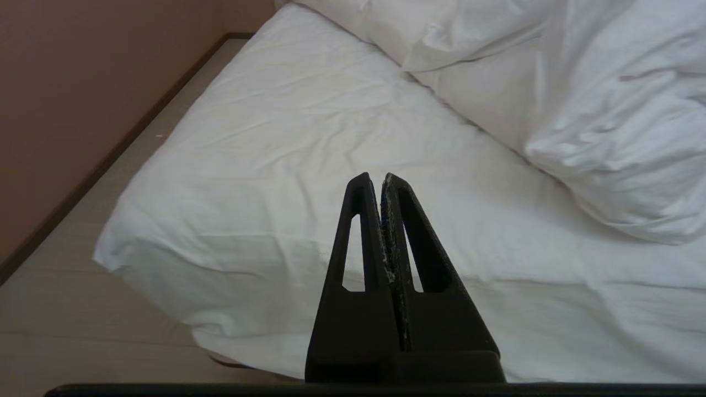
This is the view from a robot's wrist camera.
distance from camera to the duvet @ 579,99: 34.3 cm
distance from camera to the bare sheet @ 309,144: 55.1 cm
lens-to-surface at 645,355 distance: 48.7 cm
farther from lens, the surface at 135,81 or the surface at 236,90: The surface at 135,81
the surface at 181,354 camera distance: 89.2 cm
